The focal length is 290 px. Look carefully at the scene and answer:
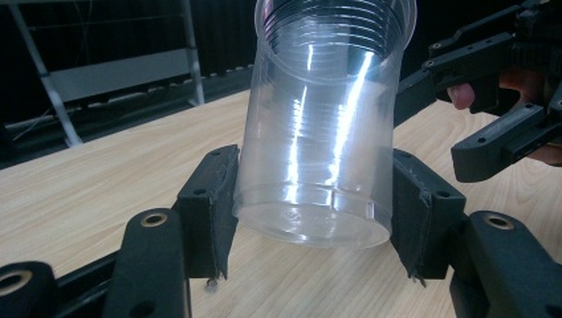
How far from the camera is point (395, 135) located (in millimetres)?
444

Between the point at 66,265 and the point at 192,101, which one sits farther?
the point at 192,101

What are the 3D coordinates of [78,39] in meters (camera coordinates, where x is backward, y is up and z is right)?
(-1.638, 0.691, -1.160)

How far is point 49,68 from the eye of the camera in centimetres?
160.7

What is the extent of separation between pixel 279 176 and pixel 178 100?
218.5 cm

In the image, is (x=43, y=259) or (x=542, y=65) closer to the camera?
(x=542, y=65)

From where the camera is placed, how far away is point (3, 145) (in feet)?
4.81

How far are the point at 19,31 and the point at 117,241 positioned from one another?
4.781 ft

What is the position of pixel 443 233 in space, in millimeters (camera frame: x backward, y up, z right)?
(-72, -19, 41)

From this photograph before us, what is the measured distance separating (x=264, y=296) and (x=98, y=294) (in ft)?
0.59

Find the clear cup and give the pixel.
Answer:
(325, 125)

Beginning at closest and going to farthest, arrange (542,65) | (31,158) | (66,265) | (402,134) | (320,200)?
1. (320,200)
2. (542,65)
3. (66,265)
4. (402,134)
5. (31,158)

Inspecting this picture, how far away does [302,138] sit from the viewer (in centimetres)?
7.8

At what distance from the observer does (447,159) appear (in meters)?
0.39

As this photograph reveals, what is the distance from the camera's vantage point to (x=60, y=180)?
1.115ft

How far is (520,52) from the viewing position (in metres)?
0.17

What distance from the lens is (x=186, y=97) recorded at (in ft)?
6.94

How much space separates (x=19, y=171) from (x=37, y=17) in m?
1.67
